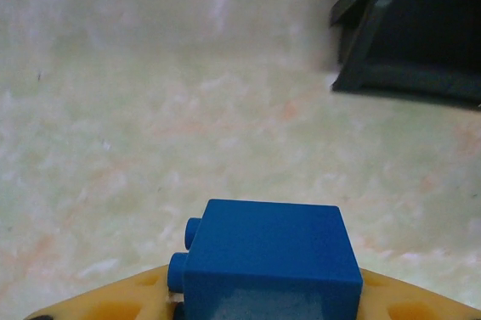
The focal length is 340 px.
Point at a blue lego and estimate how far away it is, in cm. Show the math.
Pixel: (268, 277)
Edge pixels: (167, 280), (362, 280)
Span in pixels = 362 − 167 = 195 px
Actual span ≈ 4.2 cm
Distance from the camera = focal length × actual span ÷ span in pixels = 340 × 4.2 ÷ 195 = 7.3 cm
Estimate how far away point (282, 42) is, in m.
0.240
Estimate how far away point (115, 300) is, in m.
0.069
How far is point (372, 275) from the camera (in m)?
0.083
